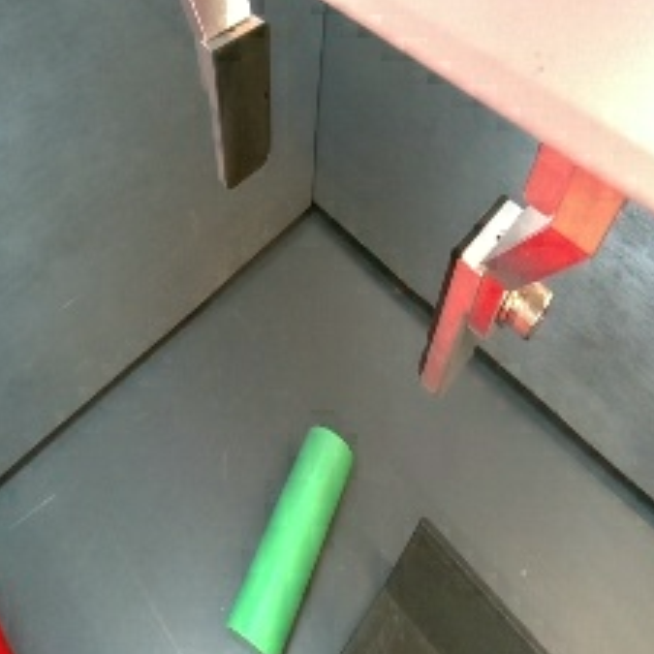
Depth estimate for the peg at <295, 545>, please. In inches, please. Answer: About 9.8in.
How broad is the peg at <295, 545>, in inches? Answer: About 1.3in.
